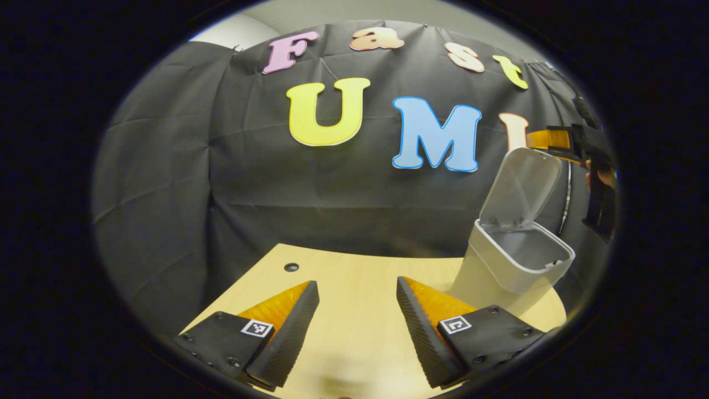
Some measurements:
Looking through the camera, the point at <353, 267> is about 631 millimeters away.
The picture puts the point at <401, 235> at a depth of 762 millimeters.
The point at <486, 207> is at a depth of 320 millimeters.
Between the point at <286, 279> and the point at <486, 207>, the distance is 655 millimeters.
